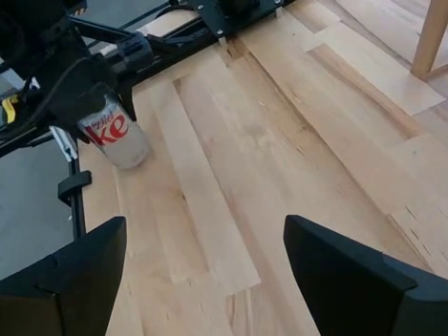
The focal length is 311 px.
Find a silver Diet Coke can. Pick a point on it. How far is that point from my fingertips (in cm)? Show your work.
Where the fingertips would meet: at (210, 227), depth ~ 10.9 cm
Silver Diet Coke can: at (111, 135), depth ~ 39.6 cm
Forward = object depth - fingertip depth = 39.6 - 10.9 = 28.7 cm
Right of the fingertips ~ -9.8 cm
Down from the fingertips ~ -6.9 cm
Total distance = sqrt(forward**2 + right**2 + down**2) = sqrt(28.7**2 + (-9.8)**2 + (-6.9)**2) = 31.1 cm
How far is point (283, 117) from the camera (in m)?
0.415
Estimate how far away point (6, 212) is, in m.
1.800
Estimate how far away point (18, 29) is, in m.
0.268
